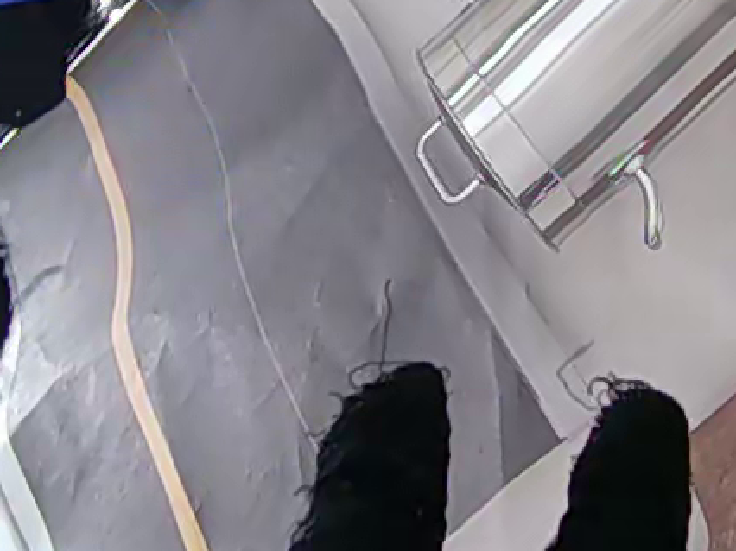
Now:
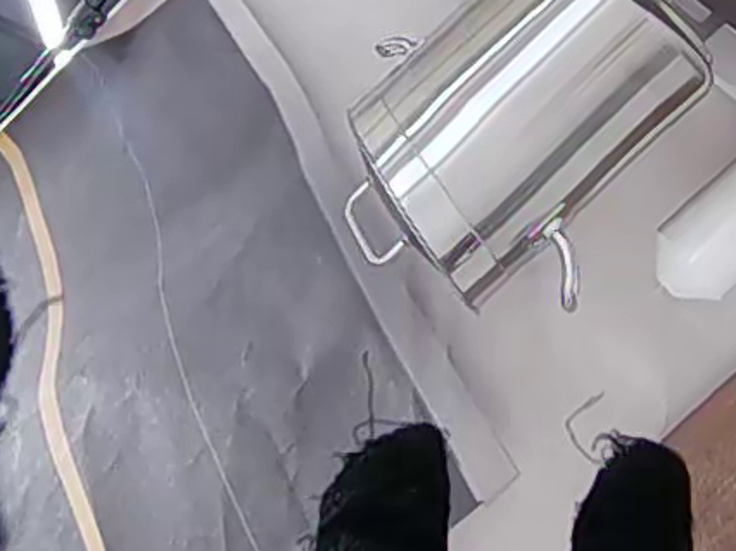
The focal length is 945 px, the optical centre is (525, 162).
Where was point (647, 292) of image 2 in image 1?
[735, 230]
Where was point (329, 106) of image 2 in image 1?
[397, 45]
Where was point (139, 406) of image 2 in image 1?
[211, 344]
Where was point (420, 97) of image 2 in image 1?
[493, 35]
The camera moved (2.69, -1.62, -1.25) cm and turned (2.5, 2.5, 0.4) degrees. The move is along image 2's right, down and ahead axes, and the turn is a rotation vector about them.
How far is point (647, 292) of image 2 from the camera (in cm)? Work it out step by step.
In image 1: (735, 230)
Lens distortion: small
With the camera's turn undone = (735, 230) rotated by (-2.5, -2.5, -0.4) degrees = (693, 270)
Disparity in x = 693 - 647 = 46 px
Pixels from centre = 693 - 525 = 168 px
Depth = (focal length * move right - pixels from centre * move ahead) / disparity = (945 * 2.69 - 168 * (-1.25)) / 46 = (2542.05 - (-210)) / 46 = 2752.05 / 46 = 59.8 cm
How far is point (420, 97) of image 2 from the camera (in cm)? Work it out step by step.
In image 1: (493, 35)
Lens distortion: small
With the camera's turn undone = (493, 35) rotated by (-2.5, -2.5, -0.4) degrees = (451, 77)
Disparity in x = 451 - 420 = 31 px
Pixels from centre = 451 - 525 = -74 px
Depth = (focal length * move right - pixels from centre * move ahead) / disparity = (945 * 2.69 - (-74) * (-1.25)) / 31 = (2542.05 - 92.5) / 31 = 2449.55 / 31 = 79.0 cm
